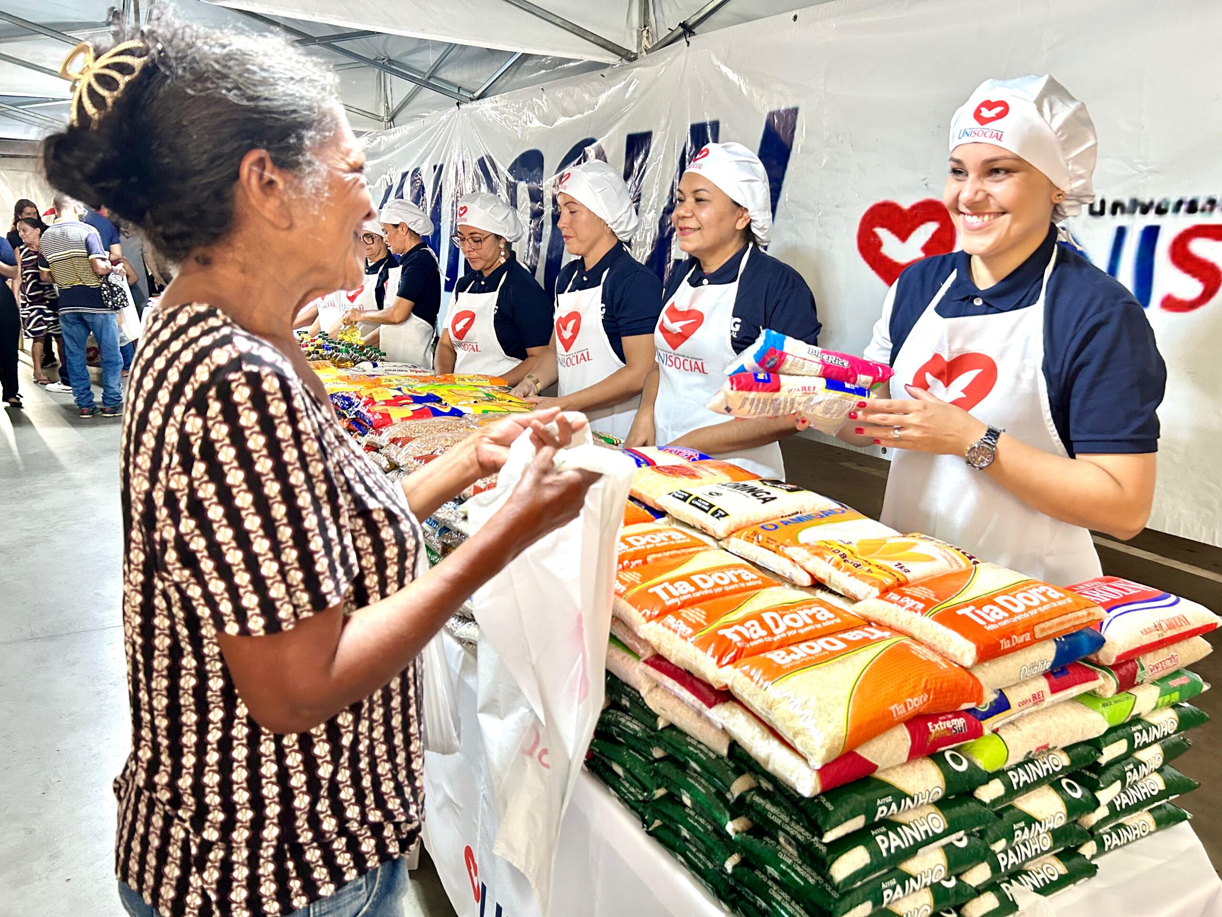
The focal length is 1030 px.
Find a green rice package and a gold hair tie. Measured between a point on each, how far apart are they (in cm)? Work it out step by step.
Green rice package: at (892, 793), depth ≈ 118.3 cm
Gold hair tie: at (100, 76), depth ≈ 104.2 cm
Gap in the image plane ≈ 113.9 cm
Depth gap = 118.3 - 104.2 = 14.1 cm
Total distance = sqrt(gap in the image plane^2 + depth gap^2) = sqrt(113.9^2 + 14.1^2) = 114.8 cm
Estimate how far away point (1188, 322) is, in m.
2.367
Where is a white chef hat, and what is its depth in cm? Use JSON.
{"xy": [1035, 132], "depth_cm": 166.7}
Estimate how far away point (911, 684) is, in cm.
119.7
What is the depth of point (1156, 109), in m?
2.387
